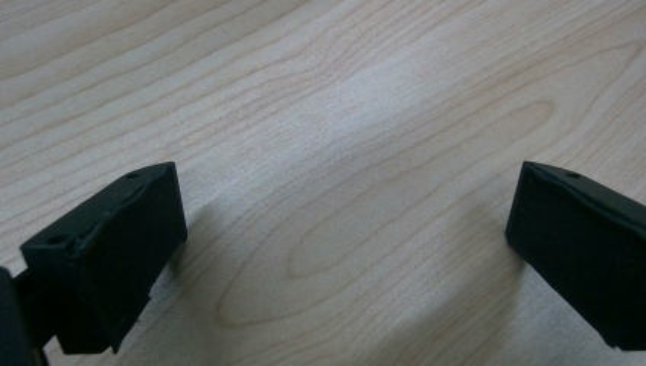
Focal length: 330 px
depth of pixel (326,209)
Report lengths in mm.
98 mm from the camera.
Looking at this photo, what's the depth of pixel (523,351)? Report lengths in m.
I'd say 0.083 m.
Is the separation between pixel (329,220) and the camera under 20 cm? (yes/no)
yes
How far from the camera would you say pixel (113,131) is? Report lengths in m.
The depth is 0.107 m.
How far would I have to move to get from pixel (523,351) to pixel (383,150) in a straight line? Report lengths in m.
About 0.066 m.
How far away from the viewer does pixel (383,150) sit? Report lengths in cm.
The depth is 10.6 cm.
